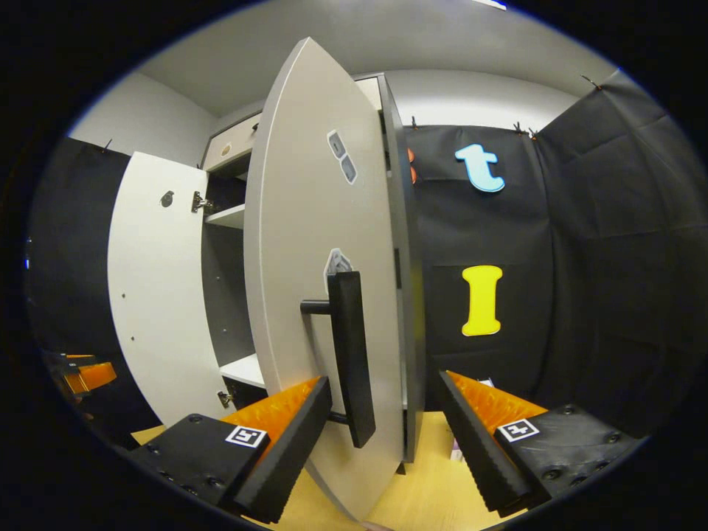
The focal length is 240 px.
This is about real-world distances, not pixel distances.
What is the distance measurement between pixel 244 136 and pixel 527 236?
1081mm

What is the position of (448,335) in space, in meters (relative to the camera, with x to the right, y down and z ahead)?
(0.379, 0.324, 0.850)

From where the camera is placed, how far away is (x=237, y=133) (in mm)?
475

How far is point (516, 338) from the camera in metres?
0.778

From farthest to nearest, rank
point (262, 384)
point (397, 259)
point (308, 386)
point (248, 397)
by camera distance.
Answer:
point (248, 397), point (262, 384), point (397, 259), point (308, 386)

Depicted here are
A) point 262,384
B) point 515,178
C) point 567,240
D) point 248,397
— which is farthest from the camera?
point 515,178

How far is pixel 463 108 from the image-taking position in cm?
85.5

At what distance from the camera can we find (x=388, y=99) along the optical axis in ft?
1.100

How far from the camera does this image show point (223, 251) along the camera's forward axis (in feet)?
1.936

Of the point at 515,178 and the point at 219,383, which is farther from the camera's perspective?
the point at 515,178

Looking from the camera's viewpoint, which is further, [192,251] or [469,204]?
[469,204]

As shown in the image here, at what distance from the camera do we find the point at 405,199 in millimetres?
330

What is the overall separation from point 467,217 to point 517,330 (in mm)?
592

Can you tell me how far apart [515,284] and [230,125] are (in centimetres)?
120.6

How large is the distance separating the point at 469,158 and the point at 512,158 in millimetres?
229

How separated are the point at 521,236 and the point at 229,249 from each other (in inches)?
42.25

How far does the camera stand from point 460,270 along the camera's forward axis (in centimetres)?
84.5

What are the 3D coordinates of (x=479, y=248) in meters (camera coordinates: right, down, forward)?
(0.496, -0.081, 0.829)

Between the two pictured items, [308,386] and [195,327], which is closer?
[308,386]

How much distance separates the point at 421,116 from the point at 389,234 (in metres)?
1.009

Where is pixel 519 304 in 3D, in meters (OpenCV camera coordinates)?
(0.684, 0.181, 0.782)

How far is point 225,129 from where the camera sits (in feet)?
1.638

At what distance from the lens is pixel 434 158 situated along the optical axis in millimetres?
864
